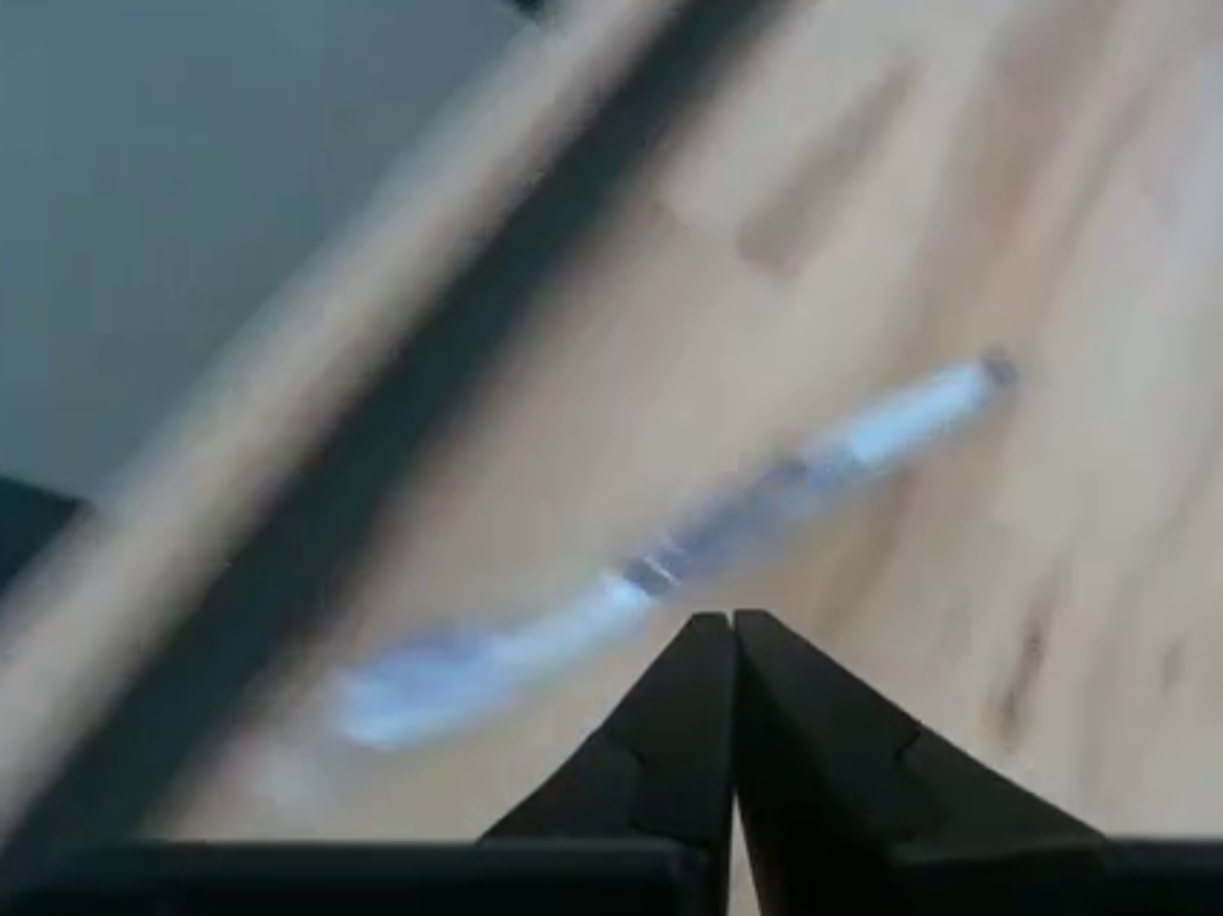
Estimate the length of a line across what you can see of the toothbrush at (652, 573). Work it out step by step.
Physical size ≈ 17.6 cm
Opposite edges: (339, 732), (986, 406)
Size in the image = √((986 − 339)² + (732 − 406)²) = 724 px
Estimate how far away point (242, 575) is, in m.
0.179
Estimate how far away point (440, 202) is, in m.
0.221
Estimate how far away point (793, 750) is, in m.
0.076
